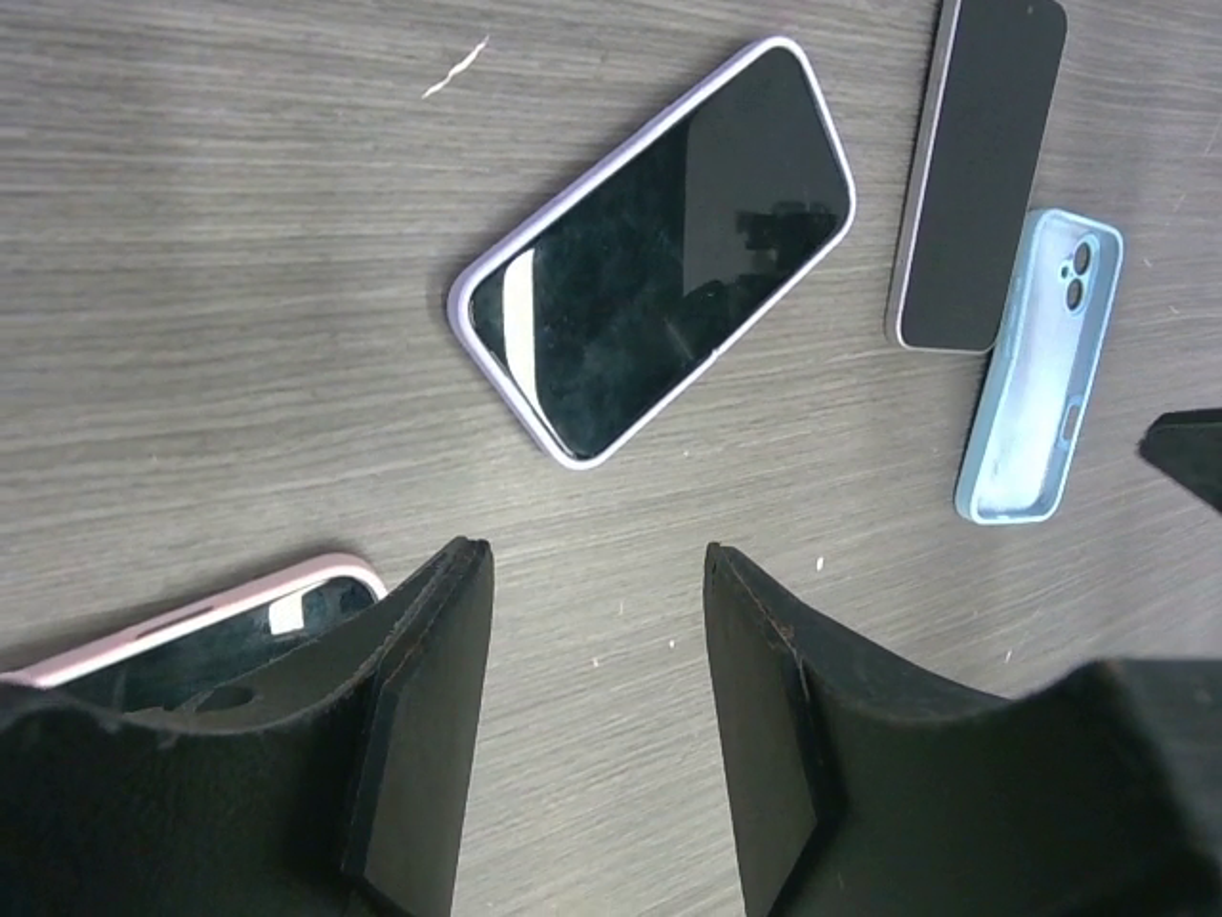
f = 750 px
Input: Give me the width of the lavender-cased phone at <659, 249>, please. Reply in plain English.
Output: Maybe 7.7 centimetres.
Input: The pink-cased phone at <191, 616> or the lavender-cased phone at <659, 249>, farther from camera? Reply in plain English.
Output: The lavender-cased phone is further.
